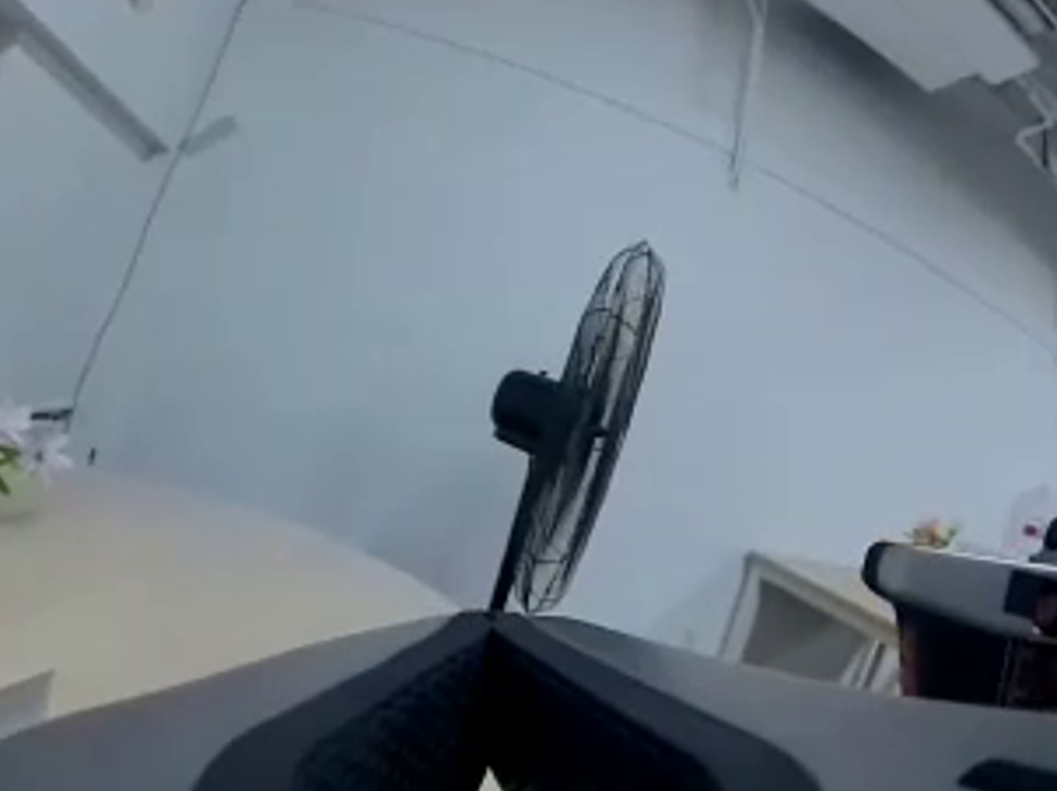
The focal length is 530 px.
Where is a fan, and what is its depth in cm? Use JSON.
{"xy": [572, 418], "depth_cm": 107.2}
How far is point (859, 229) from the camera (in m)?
1.90
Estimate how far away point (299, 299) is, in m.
1.57
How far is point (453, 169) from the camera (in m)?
1.65
